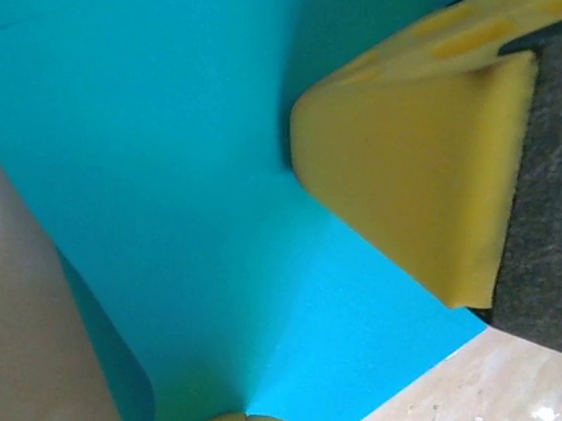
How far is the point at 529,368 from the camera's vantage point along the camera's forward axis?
0.573 feet

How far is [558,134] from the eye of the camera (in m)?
0.058

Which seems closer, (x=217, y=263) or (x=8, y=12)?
(x=8, y=12)

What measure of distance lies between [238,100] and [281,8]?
16mm

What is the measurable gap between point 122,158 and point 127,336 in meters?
0.028

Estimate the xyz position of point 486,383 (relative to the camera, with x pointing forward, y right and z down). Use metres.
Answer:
(0.159, 0.063, 0.053)

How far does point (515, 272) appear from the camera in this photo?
0.218 feet

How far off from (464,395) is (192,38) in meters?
0.129

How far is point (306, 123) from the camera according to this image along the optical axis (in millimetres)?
84

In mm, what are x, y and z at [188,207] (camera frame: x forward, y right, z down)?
(81, -15, 0)

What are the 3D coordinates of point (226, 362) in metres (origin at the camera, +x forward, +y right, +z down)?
(0.092, -0.010, 0.028)

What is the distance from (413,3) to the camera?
0.101m

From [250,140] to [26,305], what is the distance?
4.3 centimetres

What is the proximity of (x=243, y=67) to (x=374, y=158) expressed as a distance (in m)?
0.026

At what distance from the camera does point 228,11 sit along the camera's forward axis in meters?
0.079

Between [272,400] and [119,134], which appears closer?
[119,134]

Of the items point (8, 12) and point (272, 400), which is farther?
point (272, 400)

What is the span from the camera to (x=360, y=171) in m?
0.077

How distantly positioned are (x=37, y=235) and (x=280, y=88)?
0.045m

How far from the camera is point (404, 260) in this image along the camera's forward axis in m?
0.075

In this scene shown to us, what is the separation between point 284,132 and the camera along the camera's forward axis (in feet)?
0.293
